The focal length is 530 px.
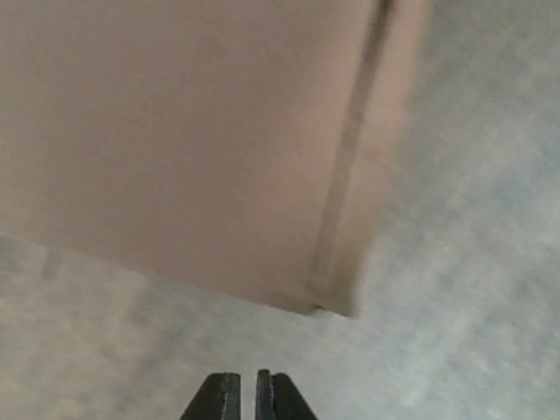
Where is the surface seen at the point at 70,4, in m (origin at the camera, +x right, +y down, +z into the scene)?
(-0.057, -0.056, 0.138)

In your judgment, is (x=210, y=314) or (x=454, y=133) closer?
(x=454, y=133)

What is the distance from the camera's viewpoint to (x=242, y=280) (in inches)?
5.89

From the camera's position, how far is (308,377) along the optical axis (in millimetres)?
154

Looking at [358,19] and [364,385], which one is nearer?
[358,19]

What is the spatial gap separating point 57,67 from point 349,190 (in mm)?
87

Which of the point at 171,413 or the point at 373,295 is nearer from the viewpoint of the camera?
the point at 373,295

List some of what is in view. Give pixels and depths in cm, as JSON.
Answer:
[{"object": "paper box", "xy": [107, 80], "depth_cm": 14.1}]

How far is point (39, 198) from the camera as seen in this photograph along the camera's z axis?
0.154 metres

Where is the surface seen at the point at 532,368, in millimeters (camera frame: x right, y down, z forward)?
(66, 42, 142)

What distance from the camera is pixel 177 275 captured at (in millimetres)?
154

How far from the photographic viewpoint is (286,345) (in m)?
0.153

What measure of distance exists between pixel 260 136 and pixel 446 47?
4.9 centimetres

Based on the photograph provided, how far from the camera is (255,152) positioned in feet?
0.453

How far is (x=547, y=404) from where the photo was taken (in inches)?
5.66

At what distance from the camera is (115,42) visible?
0.454 ft

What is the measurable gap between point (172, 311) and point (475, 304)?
0.085 m
